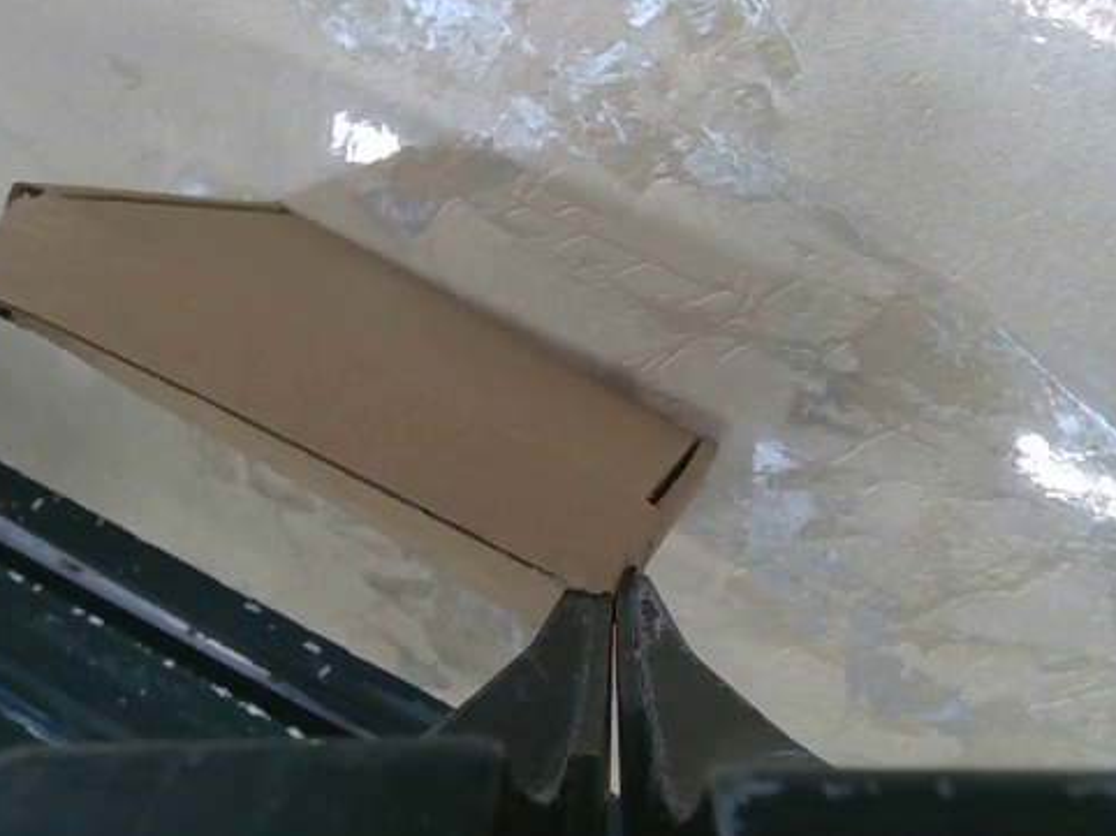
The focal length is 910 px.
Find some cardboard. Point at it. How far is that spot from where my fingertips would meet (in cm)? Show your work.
Where the fingertips would meet: at (614, 584), depth ≈ 14.9 cm
Cardboard: at (350, 374), depth ≈ 15.9 cm
Ahead = object depth − fingertip depth = 15.9 − 14.9 = 1.0 cm
Right of the fingertips ≈ -4.6 cm
Down from the fingertips ≈ -3.6 cm
Distance = √(ahead² + right² + down²) = √(1.0² + (-4.6)² + (-3.6)²) = 5.9 cm
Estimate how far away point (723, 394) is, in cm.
22.2
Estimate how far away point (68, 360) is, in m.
0.28
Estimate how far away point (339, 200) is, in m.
0.23
